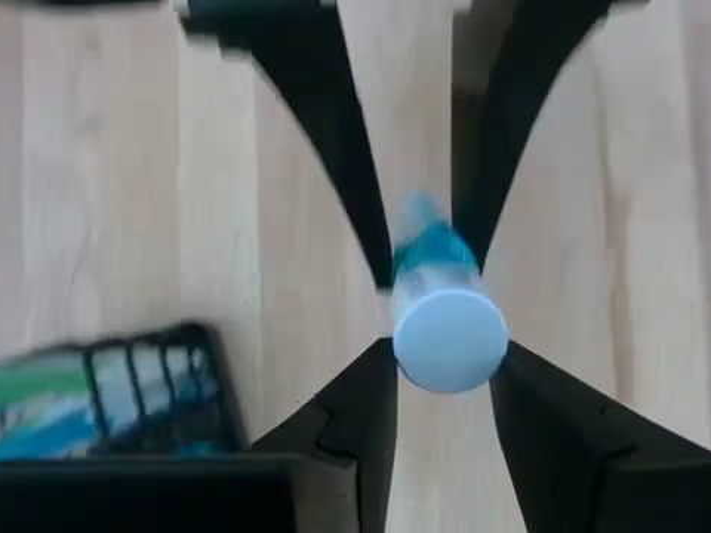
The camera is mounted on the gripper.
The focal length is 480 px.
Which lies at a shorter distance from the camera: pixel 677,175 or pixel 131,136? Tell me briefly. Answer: Of pixel 677,175 and pixel 131,136, the camera is closer to pixel 677,175.
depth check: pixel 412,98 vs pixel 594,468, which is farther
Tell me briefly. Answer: Out of pixel 412,98 and pixel 594,468, the one further from the camera is pixel 412,98.
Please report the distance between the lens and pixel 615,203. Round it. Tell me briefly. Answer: Looking through the camera, pixel 615,203 is about 0.24 meters away.
